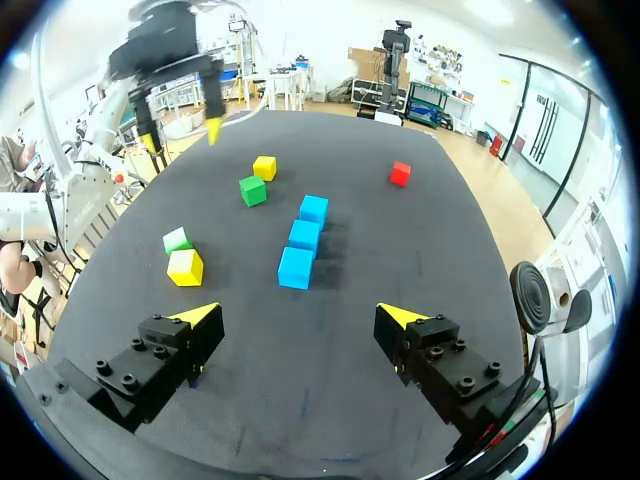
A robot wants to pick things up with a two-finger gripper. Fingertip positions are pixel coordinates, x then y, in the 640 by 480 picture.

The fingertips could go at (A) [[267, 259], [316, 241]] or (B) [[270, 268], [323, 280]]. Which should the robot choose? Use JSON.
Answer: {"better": "B", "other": "slips"}

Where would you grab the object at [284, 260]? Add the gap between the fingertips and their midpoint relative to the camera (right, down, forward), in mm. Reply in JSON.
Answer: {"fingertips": [[272, 269], [321, 277]], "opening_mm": 52, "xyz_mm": [-10, 43, 218]}

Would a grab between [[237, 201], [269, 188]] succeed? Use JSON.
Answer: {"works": true}

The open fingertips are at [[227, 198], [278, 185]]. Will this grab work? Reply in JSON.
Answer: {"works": true}

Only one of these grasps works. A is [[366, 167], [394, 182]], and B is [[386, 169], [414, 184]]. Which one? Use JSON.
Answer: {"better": "B", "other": "slips"}

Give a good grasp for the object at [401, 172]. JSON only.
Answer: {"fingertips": [[386, 172], [412, 182]]}

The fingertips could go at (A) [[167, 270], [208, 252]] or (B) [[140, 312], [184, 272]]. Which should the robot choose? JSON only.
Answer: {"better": "A", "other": "finger_hits_object"}

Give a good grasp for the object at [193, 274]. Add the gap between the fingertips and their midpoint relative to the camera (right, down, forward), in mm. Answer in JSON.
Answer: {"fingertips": [[160, 273], [215, 247]], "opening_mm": 78, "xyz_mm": [-141, 34, 221]}

